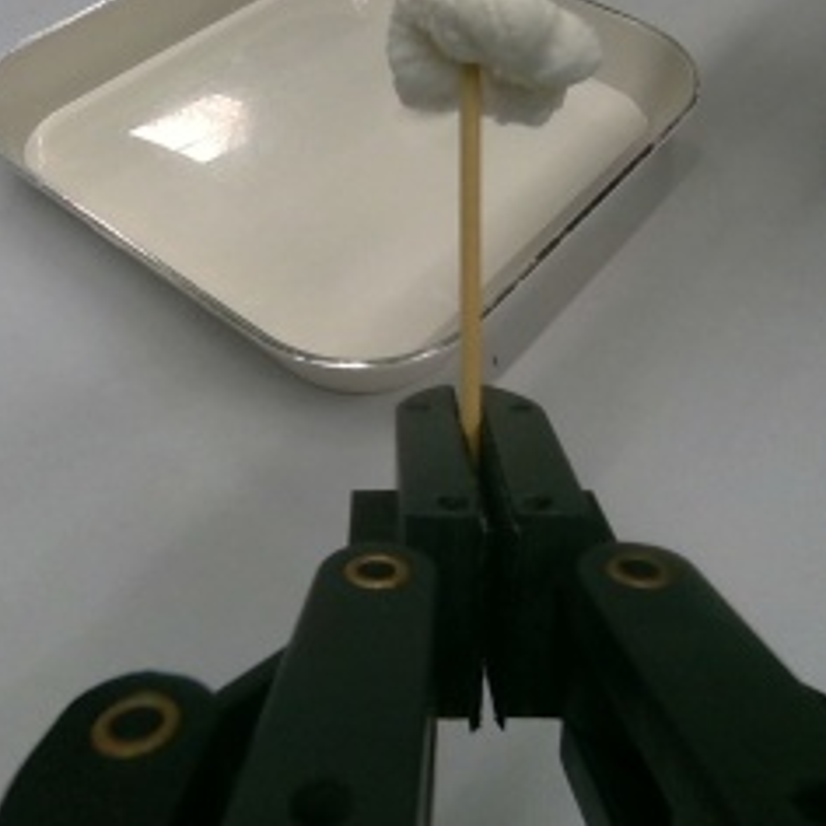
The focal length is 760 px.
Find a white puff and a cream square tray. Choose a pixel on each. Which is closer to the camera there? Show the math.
White puff: at (502, 29), depth ≈ 9.6 cm
Cream square tray: at (197, 113), depth ≈ 21.1 cm
Depths: 9.6 < 21.1
Answer: white puff
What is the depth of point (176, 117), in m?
0.21
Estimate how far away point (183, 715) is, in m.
0.06
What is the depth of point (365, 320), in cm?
17.0
